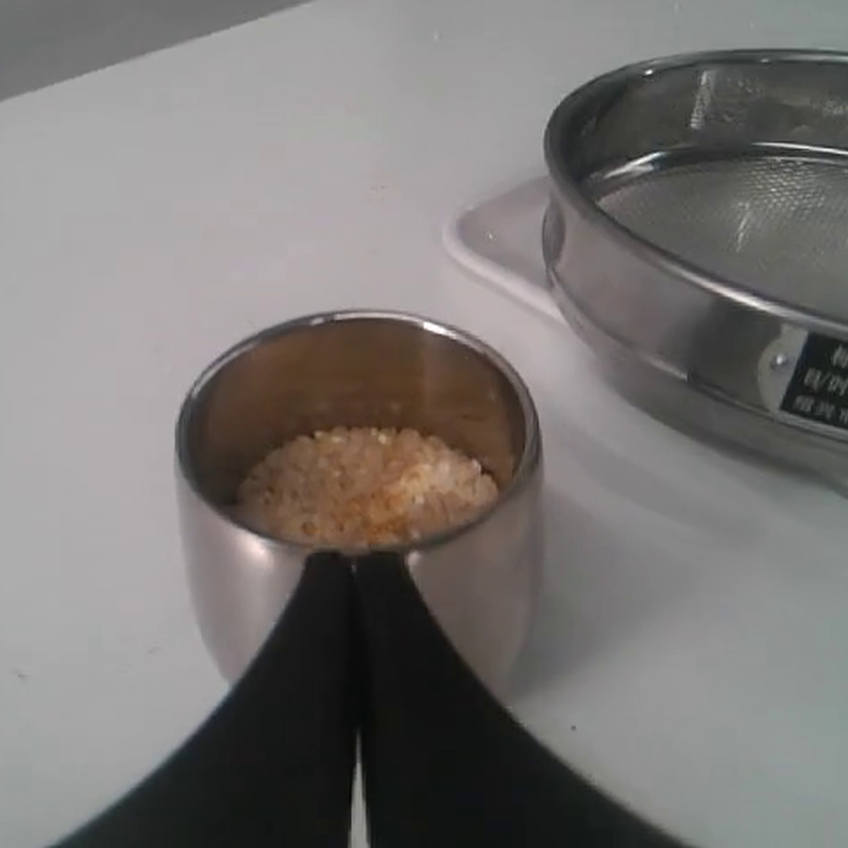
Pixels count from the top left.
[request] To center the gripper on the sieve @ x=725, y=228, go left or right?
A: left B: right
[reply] B
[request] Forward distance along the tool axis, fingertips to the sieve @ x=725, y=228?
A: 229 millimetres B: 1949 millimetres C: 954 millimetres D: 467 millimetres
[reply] A
